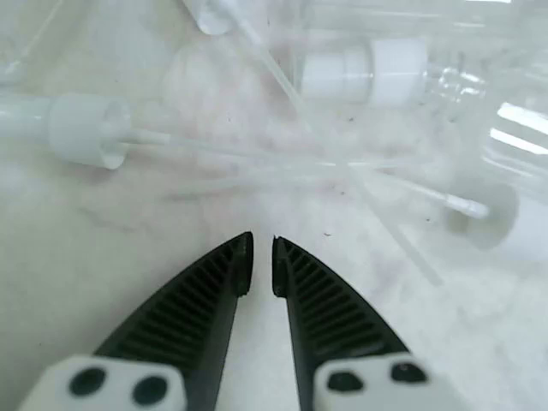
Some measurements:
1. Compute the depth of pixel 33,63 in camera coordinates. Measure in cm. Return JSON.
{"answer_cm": 14.7}
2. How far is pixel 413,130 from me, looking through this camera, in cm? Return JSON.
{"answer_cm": 15.2}
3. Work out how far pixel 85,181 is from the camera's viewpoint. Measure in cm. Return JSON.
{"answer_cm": 14.4}
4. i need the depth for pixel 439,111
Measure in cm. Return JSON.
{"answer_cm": 15.4}
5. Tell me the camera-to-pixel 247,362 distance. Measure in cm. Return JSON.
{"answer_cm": 14.2}
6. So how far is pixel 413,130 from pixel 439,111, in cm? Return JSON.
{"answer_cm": 1.4}
